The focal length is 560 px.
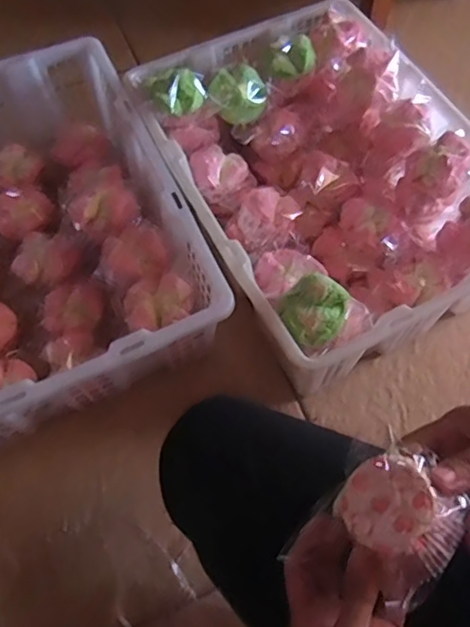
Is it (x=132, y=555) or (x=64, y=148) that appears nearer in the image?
(x=132, y=555)

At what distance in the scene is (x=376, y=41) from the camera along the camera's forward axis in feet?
2.45

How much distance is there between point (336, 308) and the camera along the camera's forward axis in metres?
0.56

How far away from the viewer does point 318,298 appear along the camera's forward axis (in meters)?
0.57

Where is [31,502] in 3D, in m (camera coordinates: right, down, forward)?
(-0.228, 0.211, 0.659)

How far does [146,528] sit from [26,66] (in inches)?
24.25

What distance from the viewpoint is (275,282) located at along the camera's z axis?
2.123 feet

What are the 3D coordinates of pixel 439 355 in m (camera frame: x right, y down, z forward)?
(0.267, 0.055, 0.723)

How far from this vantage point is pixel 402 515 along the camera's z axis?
33.4cm

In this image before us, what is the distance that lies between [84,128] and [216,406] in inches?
21.09

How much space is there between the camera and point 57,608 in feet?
2.00

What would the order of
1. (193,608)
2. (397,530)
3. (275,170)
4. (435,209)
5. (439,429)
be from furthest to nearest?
(275,170) → (435,209) → (193,608) → (439,429) → (397,530)

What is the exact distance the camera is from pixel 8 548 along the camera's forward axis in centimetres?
63.2

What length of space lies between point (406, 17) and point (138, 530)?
0.95m

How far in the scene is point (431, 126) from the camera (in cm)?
68.3

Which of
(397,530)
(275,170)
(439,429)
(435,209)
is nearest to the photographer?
(397,530)

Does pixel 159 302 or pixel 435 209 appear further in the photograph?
pixel 435 209

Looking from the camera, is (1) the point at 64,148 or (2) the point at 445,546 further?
(1) the point at 64,148

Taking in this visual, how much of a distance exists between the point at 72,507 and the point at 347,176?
0.52 m

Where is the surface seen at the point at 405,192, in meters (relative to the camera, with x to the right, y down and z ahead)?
(0.214, -0.152, 0.688)

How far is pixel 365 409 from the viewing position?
69.2cm

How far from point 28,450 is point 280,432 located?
0.35m

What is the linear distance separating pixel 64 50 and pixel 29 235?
10.46 inches
